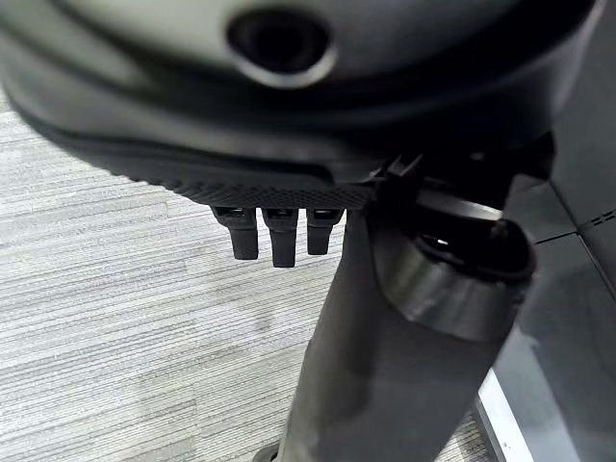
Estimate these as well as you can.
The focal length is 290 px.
Please report the distance between the lens and the spot at pixel (160, 367). Report lengths in centimeters. Answer in JSON.
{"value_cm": 47}
What depth does the camera see the spot at pixel (36, 293) at? Report lengths in centimeters. Answer in JSON.
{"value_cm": 48}
Estimate the distance that separates the spot at pixel (160, 367) and the spot at pixel (36, 293). Report lengths in centimeters. Answer in JSON.
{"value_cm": 24}
Between the spot at pixel (285, 354) and the spot at pixel (269, 178), what's closest to the camera? Answer in JSON.
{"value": "spot at pixel (269, 178)"}
How far is the spot at pixel (555, 340) away from the spot at pixel (534, 351)? Report lengths in centimeters. Answer in JSON.
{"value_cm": 5}
What depth does the camera see the spot at pixel (68, 213) at? Report lengths in centimeters. Answer in JSON.
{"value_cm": 52}
Compute the depth of the spot at pixel (555, 340) in camera coordinates. Report lengths in centimeters. Answer in JSON.
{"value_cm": 47}
What is the depth value of the spot at pixel (534, 351)? Report lengths in centimeters. Answer in JSON.
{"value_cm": 45}
